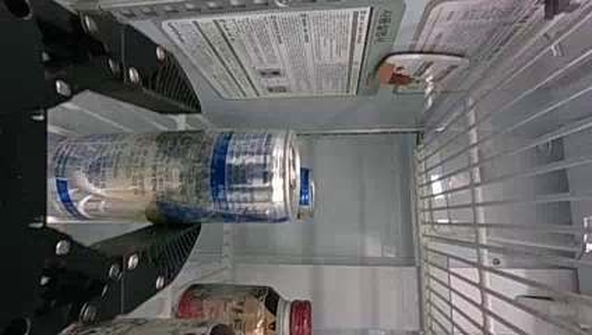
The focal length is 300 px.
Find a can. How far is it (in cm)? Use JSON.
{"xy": [200, 176], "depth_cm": 15.0}
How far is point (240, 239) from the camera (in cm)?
47.0
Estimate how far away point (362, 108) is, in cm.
35.1
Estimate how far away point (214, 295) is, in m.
0.292
